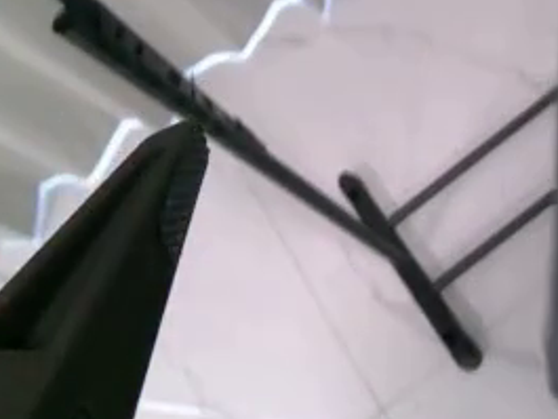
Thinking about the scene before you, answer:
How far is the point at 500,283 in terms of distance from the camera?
1059 mm

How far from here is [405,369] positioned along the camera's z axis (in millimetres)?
1097

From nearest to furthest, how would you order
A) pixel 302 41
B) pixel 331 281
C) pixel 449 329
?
1. pixel 449 329
2. pixel 331 281
3. pixel 302 41

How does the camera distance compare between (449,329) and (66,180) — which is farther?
(66,180)

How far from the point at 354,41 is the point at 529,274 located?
0.606 meters

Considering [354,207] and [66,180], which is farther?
[66,180]

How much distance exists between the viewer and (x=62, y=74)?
4.419ft

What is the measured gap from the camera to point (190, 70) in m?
1.515

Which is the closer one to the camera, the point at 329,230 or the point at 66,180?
the point at 329,230

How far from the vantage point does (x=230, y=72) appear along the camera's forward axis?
1.500 meters

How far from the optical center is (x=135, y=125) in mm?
1516

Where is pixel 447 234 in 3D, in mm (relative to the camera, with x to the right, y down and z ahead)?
(283, 44, 1127)

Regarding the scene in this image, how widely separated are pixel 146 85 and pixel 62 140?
0.926 m

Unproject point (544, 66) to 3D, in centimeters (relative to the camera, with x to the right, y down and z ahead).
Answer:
(46.7, -25.2, 113.8)

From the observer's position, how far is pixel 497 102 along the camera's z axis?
1163 mm

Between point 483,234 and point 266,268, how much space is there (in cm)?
40.6

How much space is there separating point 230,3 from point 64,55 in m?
0.330

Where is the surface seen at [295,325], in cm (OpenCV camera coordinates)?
(3.5, 20.0, 122.0)

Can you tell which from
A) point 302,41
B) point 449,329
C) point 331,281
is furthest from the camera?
point 302,41

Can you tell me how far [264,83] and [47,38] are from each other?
0.409 metres

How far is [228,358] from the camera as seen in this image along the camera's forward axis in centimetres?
126.4

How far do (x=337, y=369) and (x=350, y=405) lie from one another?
6.2 cm

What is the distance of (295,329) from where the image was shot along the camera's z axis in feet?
3.991
